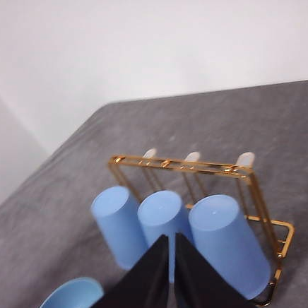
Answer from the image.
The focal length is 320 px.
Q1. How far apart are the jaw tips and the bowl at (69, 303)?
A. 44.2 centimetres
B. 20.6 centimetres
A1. A.

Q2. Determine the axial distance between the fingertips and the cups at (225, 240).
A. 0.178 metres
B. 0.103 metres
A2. A.

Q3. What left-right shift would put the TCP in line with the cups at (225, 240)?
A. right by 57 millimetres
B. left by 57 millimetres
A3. A.

